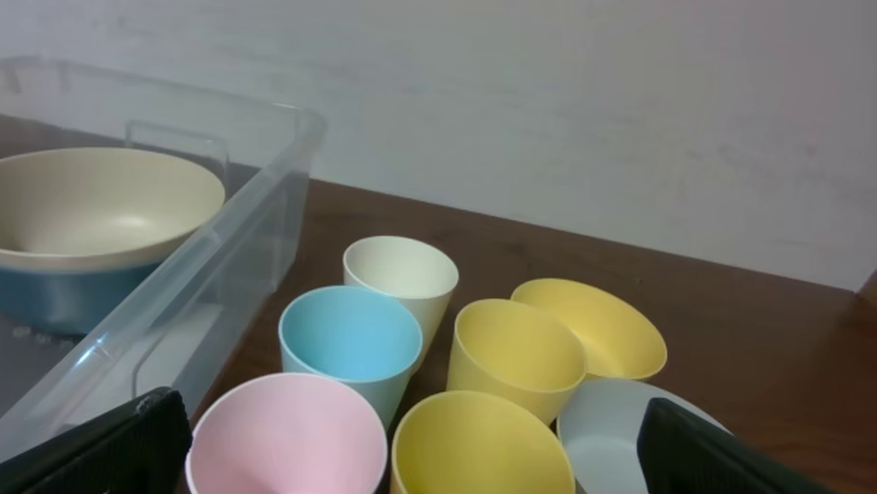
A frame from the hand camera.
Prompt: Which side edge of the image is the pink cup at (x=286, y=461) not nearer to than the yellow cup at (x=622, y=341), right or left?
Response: right

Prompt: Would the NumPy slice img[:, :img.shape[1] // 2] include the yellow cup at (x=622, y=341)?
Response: no

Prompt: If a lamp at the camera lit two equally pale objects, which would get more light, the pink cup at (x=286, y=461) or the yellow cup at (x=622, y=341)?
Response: the pink cup

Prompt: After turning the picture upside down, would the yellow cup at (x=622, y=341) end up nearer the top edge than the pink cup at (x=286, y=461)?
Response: no

